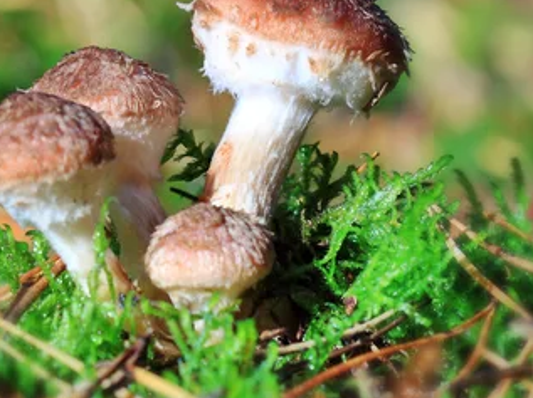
The vector from the brown mushroom cap @ (x=306, y=12) to the white mushroom stem @ (x=258, y=150) has a length of 1.3 in.
Width-wise, the white mushroom stem @ (x=258, y=150) comes in at 0.6 in.
The 3D distance between the mushroom cluster @ (x=138, y=111) and the mushroom @ (x=286, y=64) comes to 1.2 in.
